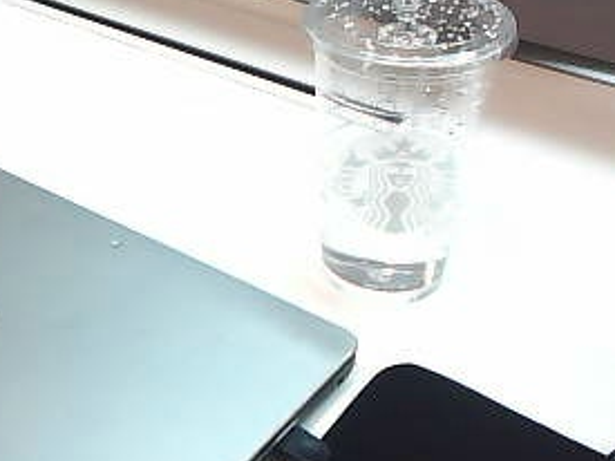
Query: Could you estimate how far the spot at pixel (112, 278) is from the camera in millimeters?
Result: 513 mm
Query: Depth comparison between the spot at pixel (59, 347) and the spot at pixel (544, 128): which is farther?
Result: the spot at pixel (544, 128)
Query: Find the depth of the spot at pixel (613, 218). Measure in millimeters.
Result: 617 mm
Query: Estimate how far from the lens the spot at pixel (150, 43) is. Measure in millimeters.
Result: 789 mm
Query: Can you tell how far the spot at pixel (300, 101) is from the camera in millimeters?
Result: 720 mm
Query: what depth is the spot at pixel (571, 3) at
Measure in millimeters.
Result: 743 mm
Query: Could you tell me how far apart the spot at pixel (59, 347) and the spot at pixel (150, 43) really are in millimeters?
Result: 379 mm
